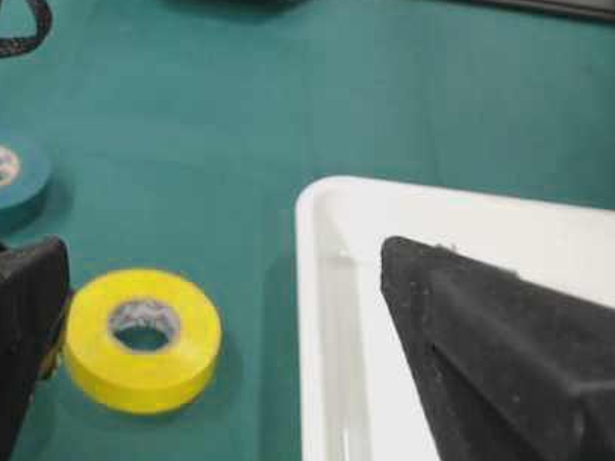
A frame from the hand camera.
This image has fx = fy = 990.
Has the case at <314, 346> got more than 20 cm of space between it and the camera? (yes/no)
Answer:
yes
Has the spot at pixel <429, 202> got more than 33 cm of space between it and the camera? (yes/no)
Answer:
yes
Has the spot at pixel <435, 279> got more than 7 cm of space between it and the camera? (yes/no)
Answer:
yes
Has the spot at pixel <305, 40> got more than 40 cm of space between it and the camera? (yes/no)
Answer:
yes
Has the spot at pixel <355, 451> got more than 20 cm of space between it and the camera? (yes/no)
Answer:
yes
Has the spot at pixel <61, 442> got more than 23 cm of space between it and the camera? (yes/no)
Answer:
yes
